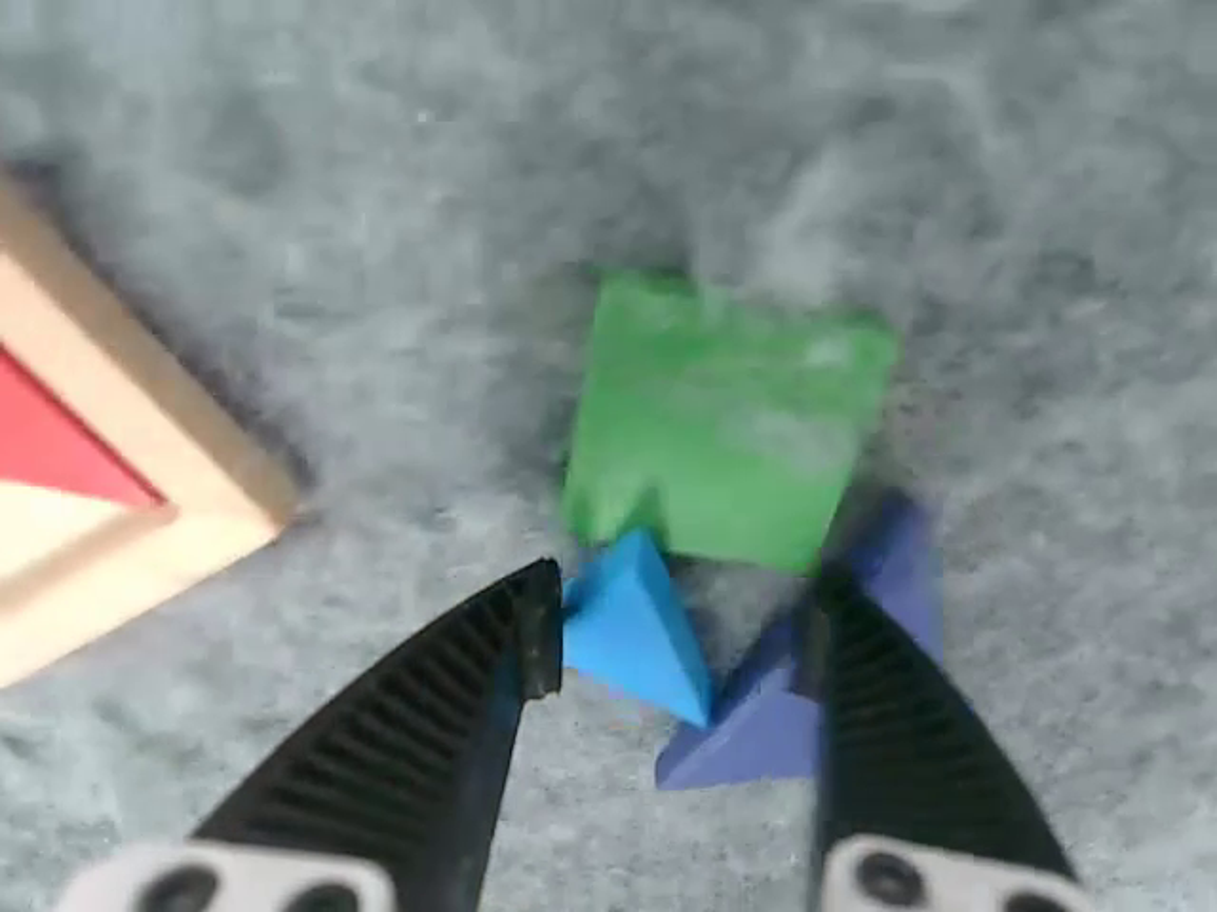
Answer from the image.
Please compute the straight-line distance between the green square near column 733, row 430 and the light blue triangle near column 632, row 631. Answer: about 3.3 centimeters
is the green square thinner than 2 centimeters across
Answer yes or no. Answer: no
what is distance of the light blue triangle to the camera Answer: about 12.3 centimeters
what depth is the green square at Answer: about 11.3 centimeters
